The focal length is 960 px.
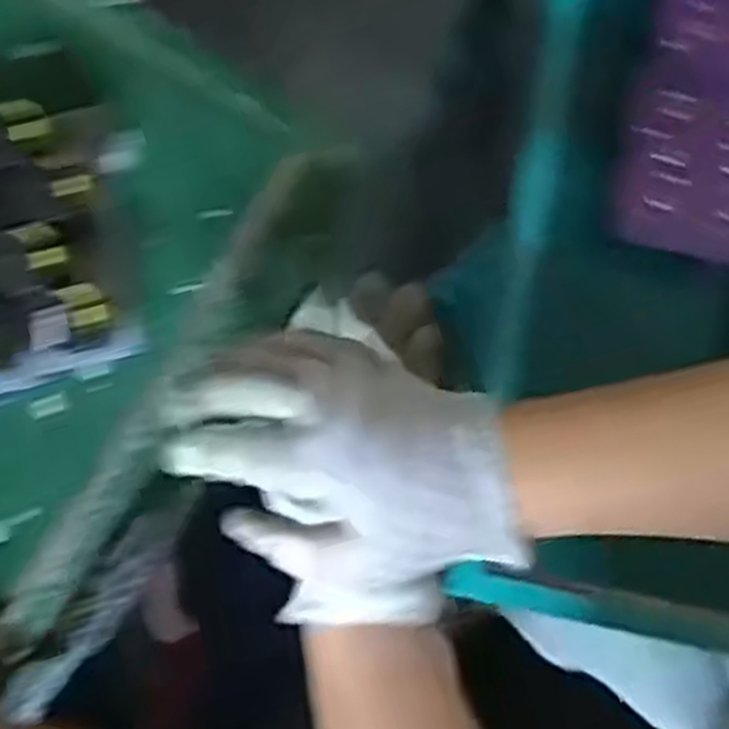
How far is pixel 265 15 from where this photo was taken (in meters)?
1.020

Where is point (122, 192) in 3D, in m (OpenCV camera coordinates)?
(-0.133, -0.094, 0.510)

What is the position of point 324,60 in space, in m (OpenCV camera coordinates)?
(-0.045, -0.343, 1.055)

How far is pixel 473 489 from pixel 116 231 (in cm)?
24.2

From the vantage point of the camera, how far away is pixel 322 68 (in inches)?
41.72

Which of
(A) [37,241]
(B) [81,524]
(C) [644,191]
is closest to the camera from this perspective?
(A) [37,241]

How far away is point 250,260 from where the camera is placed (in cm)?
51.3

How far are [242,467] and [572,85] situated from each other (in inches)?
19.54

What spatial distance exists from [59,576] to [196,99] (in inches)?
10.48

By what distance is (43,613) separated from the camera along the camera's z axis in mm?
503

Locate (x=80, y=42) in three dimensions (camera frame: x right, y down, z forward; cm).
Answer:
(-15.5, -17.5, 49.6)

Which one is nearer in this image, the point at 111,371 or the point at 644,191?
the point at 111,371

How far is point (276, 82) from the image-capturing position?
105.2 cm

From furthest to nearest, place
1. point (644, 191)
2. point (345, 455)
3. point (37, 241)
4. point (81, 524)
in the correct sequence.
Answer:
point (644, 191) > point (81, 524) > point (37, 241) > point (345, 455)

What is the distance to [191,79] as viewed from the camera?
0.525 metres

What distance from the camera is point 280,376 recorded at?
408 mm

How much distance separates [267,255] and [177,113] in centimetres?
9.6

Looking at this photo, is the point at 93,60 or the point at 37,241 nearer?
the point at 37,241

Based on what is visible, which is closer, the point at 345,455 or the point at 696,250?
the point at 345,455

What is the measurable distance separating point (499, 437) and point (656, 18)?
490 mm

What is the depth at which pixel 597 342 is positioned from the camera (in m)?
0.979

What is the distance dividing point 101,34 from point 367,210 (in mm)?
620

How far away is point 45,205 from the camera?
45.6cm
